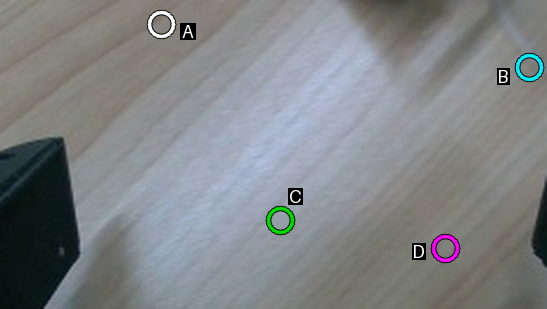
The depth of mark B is 0.133 meters.
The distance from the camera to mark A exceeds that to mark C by 0.020 meters.
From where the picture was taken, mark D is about 0.113 meters away.
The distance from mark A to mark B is 0.100 meters.
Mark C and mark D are 0.038 meters apart.
